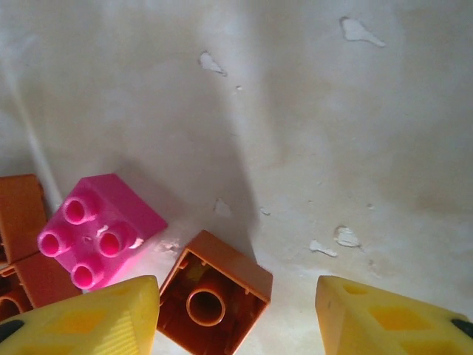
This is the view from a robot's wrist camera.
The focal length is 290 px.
The gap from the gripper tips to the pink brick is around 0.05m.
The forward offset of the orange-brown lego at pixel 22,207 from the gripper's fingertips along the gripper's pointing direction is 0.03m.
To line up with the orange-brown lego at pixel 22,207, the gripper must shift left.
